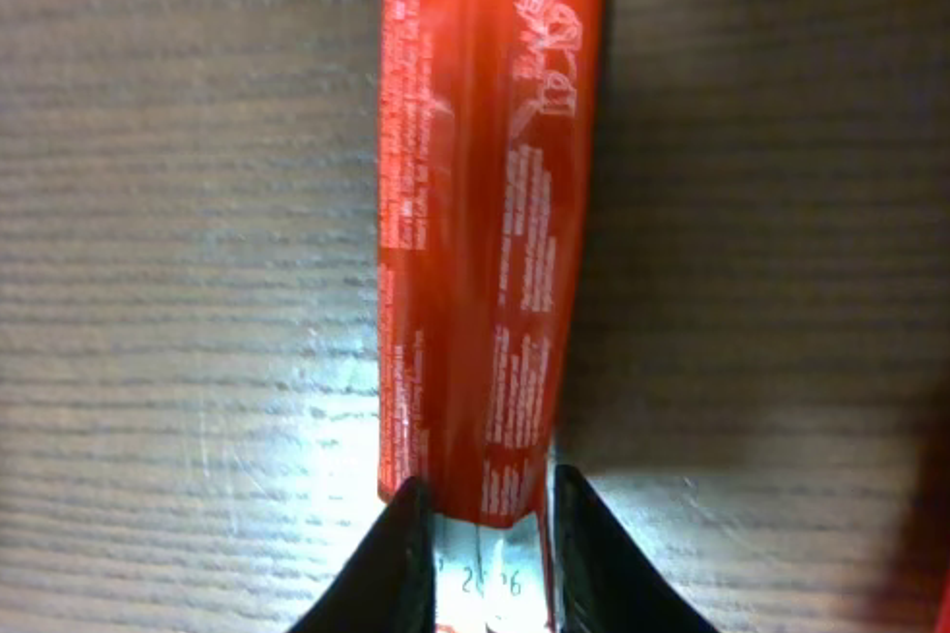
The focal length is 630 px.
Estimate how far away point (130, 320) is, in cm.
11.1
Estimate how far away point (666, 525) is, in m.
0.104
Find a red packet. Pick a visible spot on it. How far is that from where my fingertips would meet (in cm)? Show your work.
Where the fingertips would meet: pixel (474, 526), depth ≈ 9.5 cm
Red packet: pixel (492, 14), depth ≈ 8.4 cm
Ahead = object depth - fingertip depth = 8.4 - 9.5 = -1.1 cm
Right of the fingertips ≈ 0.2 cm
Down from the fingertips ≈ -7.3 cm
Straight-line distance = √(ahead² + right² + down²) = √((-1.1)² + 0.2² + (-7.3)²) = 7.4 cm
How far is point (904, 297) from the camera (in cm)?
9.2
